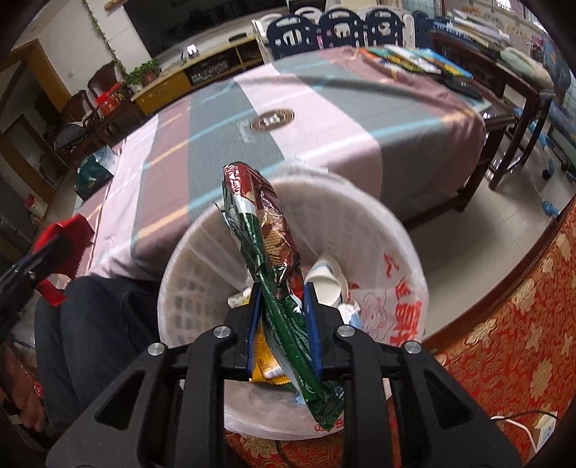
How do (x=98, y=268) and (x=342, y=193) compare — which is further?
(x=98, y=268)

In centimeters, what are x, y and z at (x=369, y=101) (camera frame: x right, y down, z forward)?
(15.4, -24.0, 33.1)

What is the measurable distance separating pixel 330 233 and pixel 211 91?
1.843ft

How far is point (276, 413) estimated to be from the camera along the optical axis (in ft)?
0.525

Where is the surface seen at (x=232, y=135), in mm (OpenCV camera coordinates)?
(-96, -180, 370)

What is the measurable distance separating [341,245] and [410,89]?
1.110 ft

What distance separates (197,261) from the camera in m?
0.266

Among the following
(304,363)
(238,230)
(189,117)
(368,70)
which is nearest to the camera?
(304,363)

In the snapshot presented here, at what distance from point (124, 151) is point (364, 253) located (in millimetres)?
714

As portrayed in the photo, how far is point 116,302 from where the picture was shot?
10.07 inches

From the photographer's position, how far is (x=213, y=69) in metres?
1.753

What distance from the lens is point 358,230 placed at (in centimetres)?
25.1

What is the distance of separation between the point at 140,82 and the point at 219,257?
2592mm

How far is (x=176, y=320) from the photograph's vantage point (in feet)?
0.726

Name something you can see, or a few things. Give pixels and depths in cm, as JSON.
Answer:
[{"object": "white bin", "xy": [201, 288], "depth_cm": 27.0}, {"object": "green wrapper", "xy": [273, 274], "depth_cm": 9.5}]

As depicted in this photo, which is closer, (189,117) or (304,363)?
(304,363)

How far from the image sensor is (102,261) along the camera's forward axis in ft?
0.966

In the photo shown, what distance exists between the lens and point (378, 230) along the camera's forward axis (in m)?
0.214
